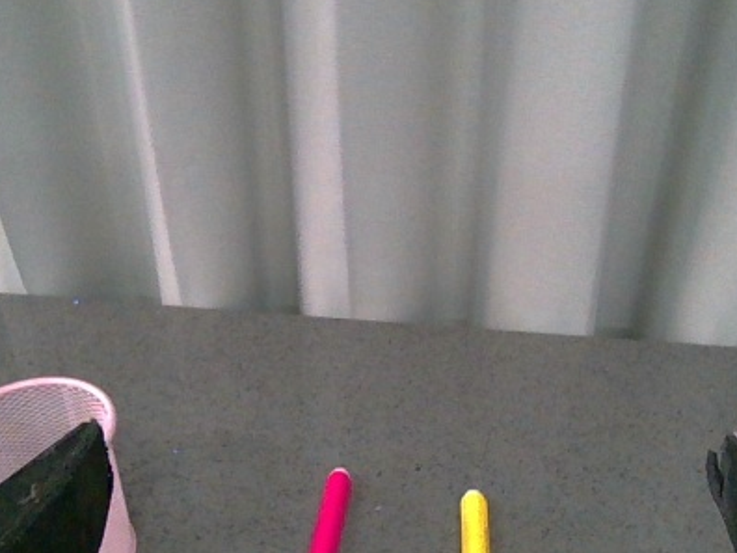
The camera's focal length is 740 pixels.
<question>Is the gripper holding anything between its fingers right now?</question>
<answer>no, nothing</answer>
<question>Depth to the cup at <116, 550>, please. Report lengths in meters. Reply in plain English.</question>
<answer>In camera coordinates, the cup at <116, 550> has a depth of 0.402 meters.</answer>
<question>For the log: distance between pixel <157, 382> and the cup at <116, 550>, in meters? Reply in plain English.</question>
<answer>As the crow flies, pixel <157, 382> to the cup at <116, 550> is 0.186 meters.</answer>
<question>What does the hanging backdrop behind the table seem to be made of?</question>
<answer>fabric</answer>
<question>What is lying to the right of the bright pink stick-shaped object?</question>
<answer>a yellow stick-shaped object</answer>
